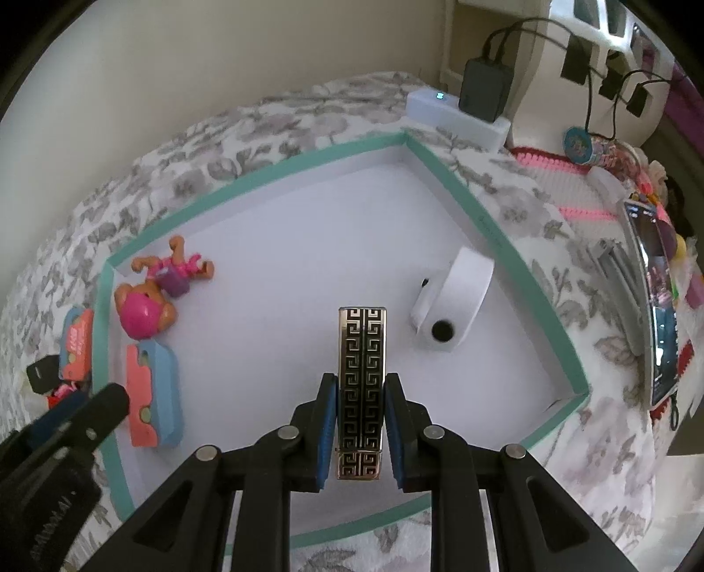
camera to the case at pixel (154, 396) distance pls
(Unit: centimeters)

Estimated at 12.5 centimetres.

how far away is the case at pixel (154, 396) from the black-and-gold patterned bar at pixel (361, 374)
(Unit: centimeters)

Roughly 13.0 centimetres in a straight line.

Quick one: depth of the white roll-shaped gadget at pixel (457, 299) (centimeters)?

It's 11.0 centimetres away.

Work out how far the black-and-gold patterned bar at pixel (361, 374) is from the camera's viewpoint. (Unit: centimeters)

It's about 10.9 centimetres away.

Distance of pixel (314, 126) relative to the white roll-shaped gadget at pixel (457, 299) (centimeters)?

26.5 centimetres

